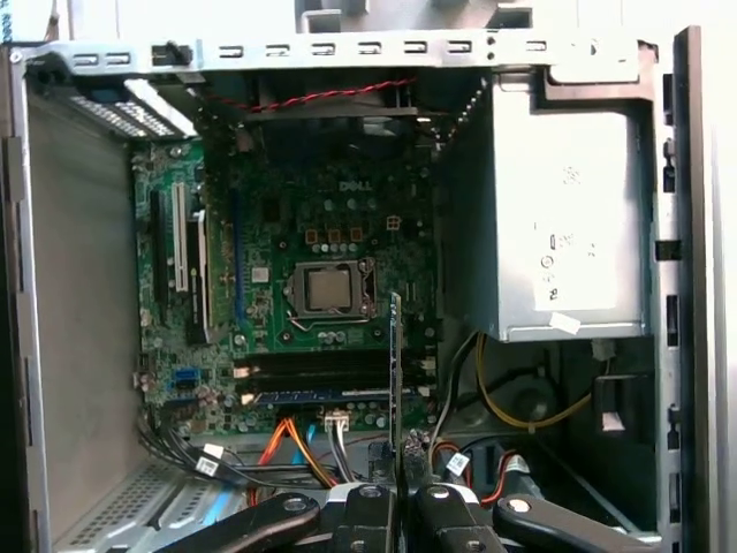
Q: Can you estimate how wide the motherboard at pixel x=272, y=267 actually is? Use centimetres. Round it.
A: approximately 24 cm
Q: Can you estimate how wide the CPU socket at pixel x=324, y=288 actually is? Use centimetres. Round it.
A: approximately 5 cm
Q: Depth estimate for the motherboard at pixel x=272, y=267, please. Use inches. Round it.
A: approximately 15 in
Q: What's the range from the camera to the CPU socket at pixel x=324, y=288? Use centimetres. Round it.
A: approximately 37 cm
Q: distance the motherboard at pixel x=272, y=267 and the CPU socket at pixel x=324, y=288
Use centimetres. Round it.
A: approximately 5 cm
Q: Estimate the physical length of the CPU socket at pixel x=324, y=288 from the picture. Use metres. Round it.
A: approximately 0.07 m
